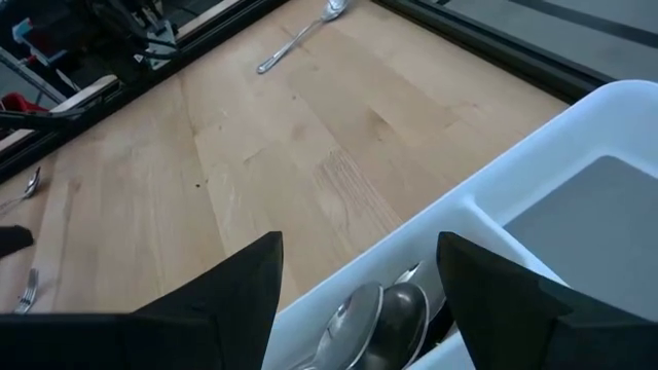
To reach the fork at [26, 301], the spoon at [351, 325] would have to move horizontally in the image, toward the left.
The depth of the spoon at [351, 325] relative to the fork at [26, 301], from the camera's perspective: closer.
